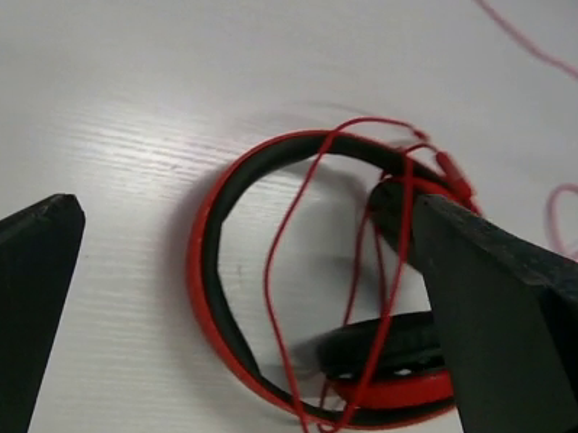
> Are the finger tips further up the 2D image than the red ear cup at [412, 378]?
Yes.
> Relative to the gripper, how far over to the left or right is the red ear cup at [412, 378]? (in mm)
About 82 millimeters right.
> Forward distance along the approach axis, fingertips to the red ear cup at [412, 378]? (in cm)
0.8 centimeters along the approach axis.
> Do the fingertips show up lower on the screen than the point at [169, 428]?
No.
